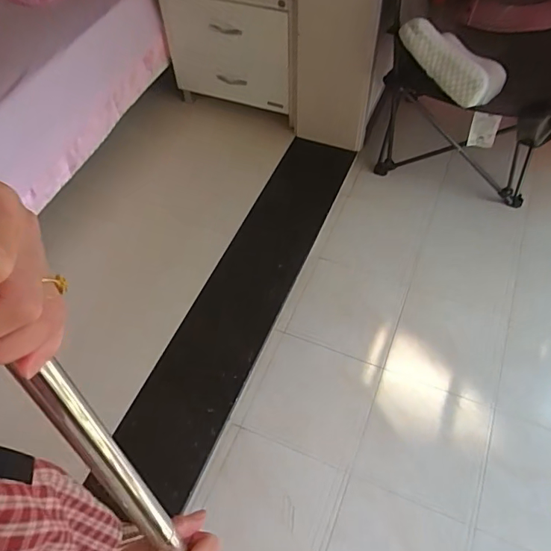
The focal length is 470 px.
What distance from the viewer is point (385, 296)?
145.7cm

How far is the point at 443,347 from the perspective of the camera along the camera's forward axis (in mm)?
1332

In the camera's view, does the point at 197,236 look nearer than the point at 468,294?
No

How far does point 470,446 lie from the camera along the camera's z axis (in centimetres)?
113.0

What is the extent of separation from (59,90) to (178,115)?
458mm

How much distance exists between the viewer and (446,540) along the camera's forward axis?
1.02m

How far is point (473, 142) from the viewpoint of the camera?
1514mm

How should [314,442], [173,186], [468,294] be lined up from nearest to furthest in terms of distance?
[314,442]
[468,294]
[173,186]

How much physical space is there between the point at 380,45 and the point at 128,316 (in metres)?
1.19

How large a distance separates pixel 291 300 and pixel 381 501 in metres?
0.59

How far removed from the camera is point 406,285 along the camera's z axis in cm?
149.1

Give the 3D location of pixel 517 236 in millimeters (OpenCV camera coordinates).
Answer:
(814, -132, 1570)

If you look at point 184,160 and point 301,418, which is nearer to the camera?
point 301,418

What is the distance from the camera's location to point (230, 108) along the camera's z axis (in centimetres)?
182.0

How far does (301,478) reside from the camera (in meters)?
1.13

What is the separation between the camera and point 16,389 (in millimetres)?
1197

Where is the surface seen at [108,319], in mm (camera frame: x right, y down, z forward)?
(-560, 146, 1568)

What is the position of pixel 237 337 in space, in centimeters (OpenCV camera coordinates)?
(-10.7, 17.4, 132.3)

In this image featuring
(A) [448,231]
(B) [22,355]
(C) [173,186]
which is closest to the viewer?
(B) [22,355]

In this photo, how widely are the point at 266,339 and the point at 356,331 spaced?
26.5 centimetres

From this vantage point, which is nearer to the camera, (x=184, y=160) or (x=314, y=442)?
(x=314, y=442)

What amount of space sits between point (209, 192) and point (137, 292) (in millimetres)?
477

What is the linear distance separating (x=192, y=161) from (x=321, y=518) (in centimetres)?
134.6
